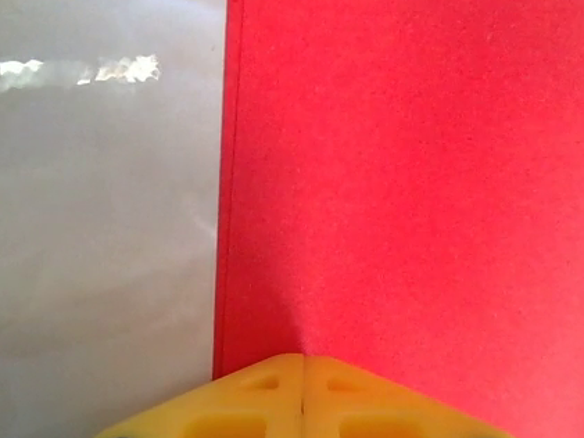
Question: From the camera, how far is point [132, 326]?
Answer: About 74 millimeters.

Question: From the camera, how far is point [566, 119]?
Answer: About 121 millimeters.

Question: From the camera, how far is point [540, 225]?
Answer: About 126 millimeters.

